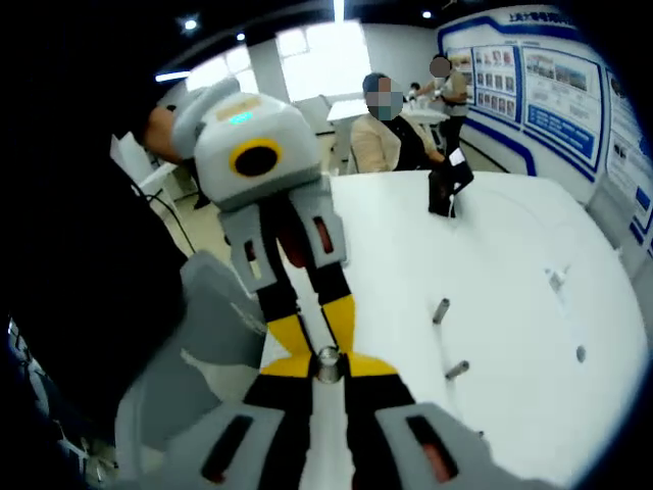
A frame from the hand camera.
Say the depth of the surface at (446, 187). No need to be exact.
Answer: ~45 centimetres.
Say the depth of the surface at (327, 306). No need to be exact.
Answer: ~13 centimetres.
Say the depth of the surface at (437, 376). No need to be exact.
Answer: ~23 centimetres.
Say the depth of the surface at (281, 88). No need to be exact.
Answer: ~325 centimetres.
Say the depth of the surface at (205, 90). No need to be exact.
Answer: ~8 centimetres.
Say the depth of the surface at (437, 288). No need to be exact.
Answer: ~33 centimetres.
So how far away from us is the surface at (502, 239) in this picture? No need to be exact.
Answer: ~38 centimetres.
